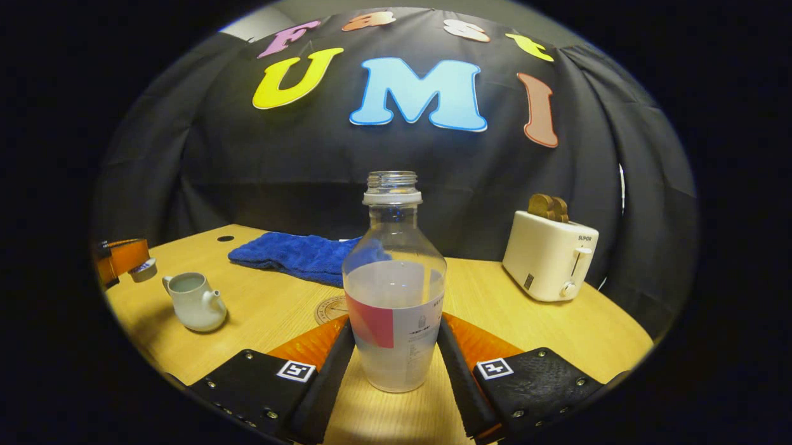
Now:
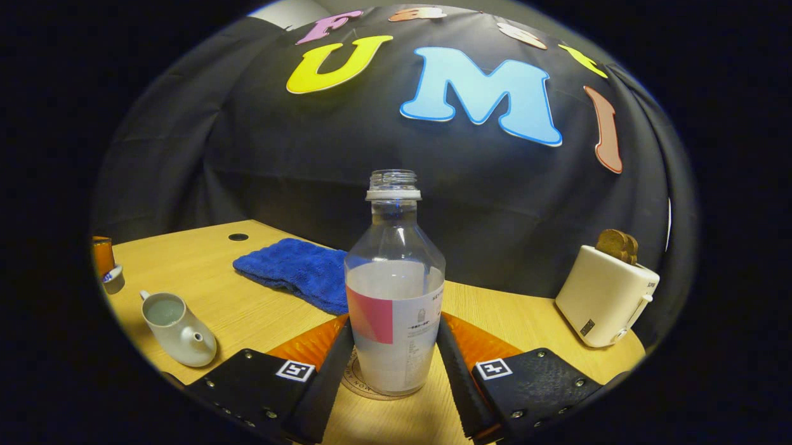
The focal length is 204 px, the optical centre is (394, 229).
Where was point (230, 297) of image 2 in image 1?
[230, 278]
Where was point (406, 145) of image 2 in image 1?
[355, 146]
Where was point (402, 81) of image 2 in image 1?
[351, 92]
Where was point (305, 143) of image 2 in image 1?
[274, 152]
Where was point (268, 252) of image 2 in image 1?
[254, 243]
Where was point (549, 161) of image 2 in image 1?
[478, 144]
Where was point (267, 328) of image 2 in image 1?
[261, 296]
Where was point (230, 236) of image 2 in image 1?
[218, 239]
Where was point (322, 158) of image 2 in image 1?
[289, 163]
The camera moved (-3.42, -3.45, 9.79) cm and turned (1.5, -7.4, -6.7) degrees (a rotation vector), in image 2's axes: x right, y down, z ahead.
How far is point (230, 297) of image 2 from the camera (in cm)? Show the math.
Same point in image 1: (230, 278)
Lens distortion: too large to triangulate
Estimated depth ≈ 20.2 cm
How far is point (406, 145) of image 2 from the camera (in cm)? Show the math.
Same point in image 1: (355, 146)
Lens distortion: too large to triangulate
Estimated depth ≈ 39.2 cm
